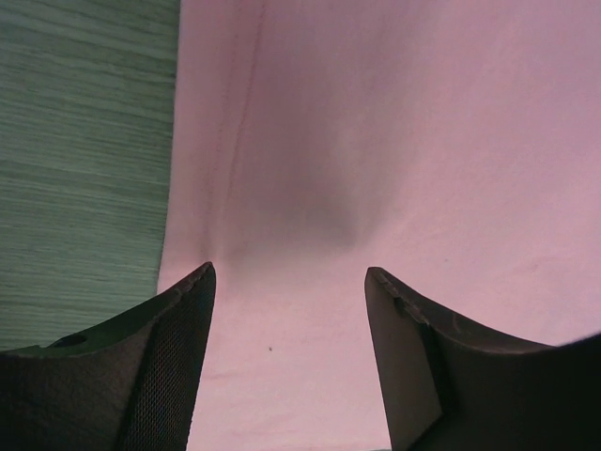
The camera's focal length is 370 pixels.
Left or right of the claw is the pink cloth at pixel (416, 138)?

right

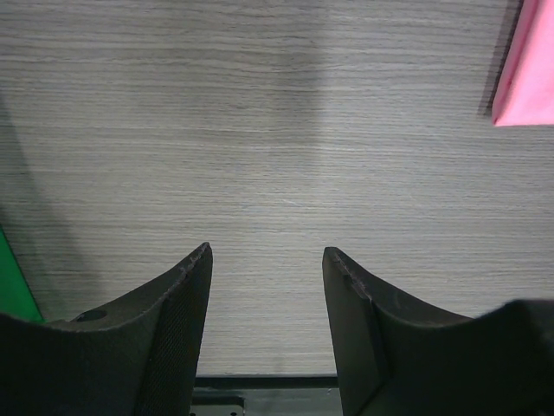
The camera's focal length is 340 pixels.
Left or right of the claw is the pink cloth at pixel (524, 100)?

right

